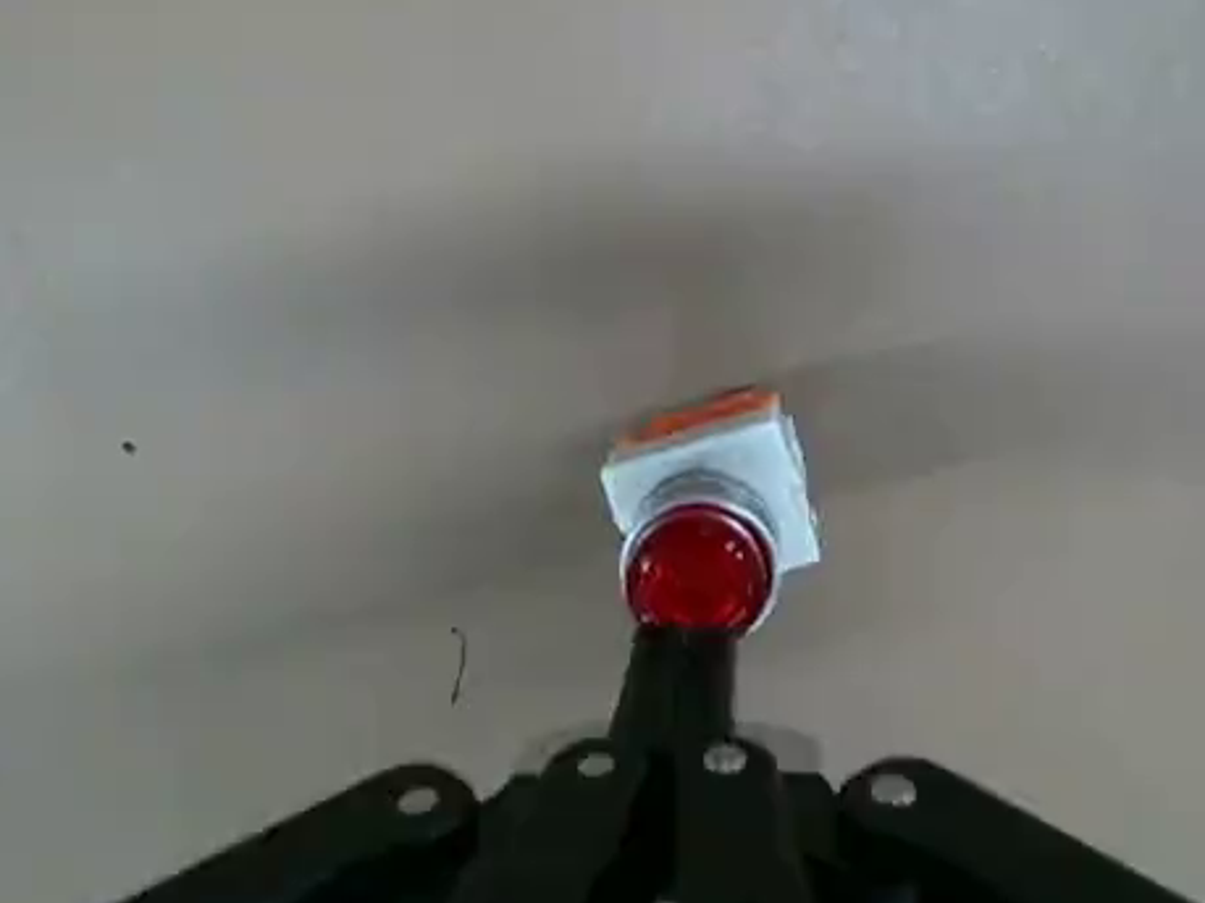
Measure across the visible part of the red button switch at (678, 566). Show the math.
Actual size ≈ 2.4 cm
Edges: (628, 563), (772, 572)
Size in pixels = √((772 - 628)² + (572 - 563)²) = 144 px
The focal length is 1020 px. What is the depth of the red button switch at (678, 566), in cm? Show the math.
Depth = focal length · actual size / size in pixels = 1020 · 2.4 / 144 = 17.0 cm
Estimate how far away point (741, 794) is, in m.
0.101
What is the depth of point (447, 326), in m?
0.241
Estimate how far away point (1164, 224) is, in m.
0.231
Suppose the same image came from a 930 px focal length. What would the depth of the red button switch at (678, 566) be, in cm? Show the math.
Depth = focal length · actual size / size in pixels = 930 · 2.4 / 144 = 15.5 cm
